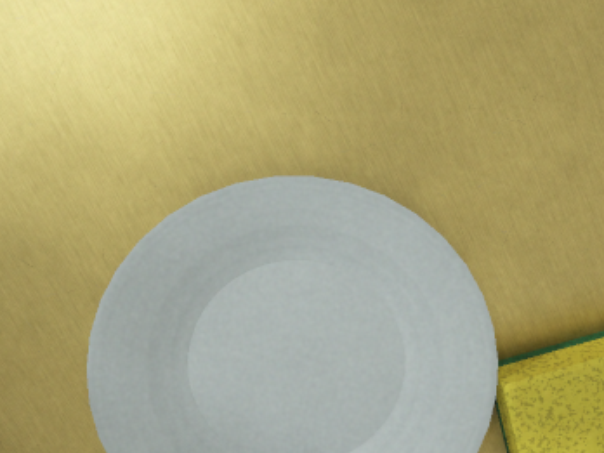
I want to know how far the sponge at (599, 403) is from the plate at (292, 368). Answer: 15.2 cm
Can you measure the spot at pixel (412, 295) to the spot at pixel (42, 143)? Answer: 19.2 cm
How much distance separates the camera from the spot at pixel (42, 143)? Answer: 26.4 cm
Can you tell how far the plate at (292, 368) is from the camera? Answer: 27.1 cm
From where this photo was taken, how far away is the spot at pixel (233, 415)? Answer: 27.5 cm
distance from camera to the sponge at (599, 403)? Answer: 24.4 cm
